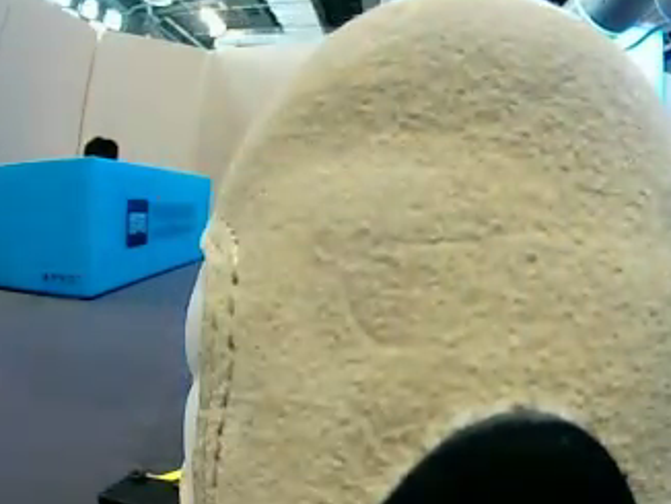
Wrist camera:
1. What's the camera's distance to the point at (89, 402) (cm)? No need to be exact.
About 19 centimeters.
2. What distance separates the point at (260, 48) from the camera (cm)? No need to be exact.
The point at (260, 48) sits about 255 centimeters away.
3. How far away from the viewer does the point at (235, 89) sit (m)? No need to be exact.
Close to 2.59 meters.
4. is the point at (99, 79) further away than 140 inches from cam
No
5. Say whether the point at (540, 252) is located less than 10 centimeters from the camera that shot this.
Yes
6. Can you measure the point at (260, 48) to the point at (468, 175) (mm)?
About 2867 millimeters apart.
